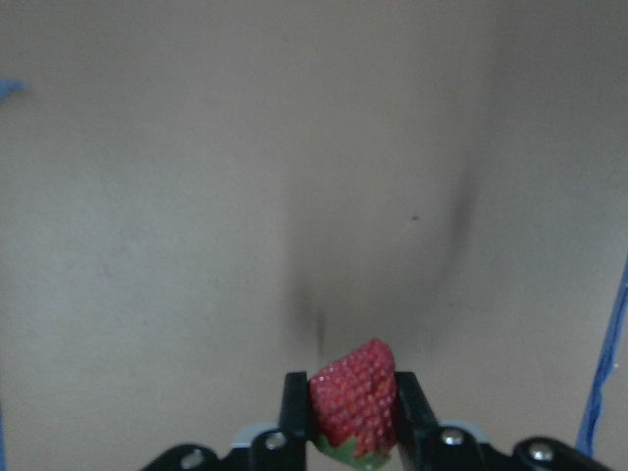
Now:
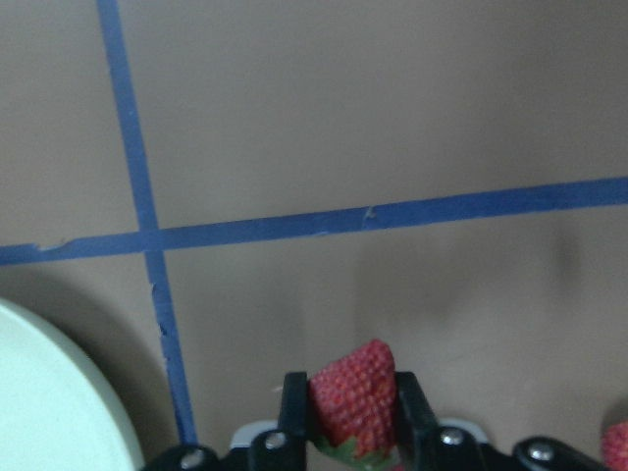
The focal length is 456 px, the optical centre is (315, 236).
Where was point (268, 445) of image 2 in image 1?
on the gripper
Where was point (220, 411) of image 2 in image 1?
out of view
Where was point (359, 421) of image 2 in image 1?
moved
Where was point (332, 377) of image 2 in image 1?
moved
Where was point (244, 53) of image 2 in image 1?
out of view
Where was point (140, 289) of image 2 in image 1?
out of view
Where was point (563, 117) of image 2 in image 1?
out of view
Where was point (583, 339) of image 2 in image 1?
out of view
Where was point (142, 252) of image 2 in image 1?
out of view
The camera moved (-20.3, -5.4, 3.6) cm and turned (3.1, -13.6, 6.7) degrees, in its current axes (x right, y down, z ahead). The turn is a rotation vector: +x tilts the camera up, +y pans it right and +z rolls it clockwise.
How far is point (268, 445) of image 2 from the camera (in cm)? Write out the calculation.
In image 1: it moves with the camera, so can't triangulate
Depth by eye ≈ 11.1 cm
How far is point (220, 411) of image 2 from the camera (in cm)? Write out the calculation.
In image 1: out of view, so can't triangulate
Depth by eye ≈ 21.4 cm
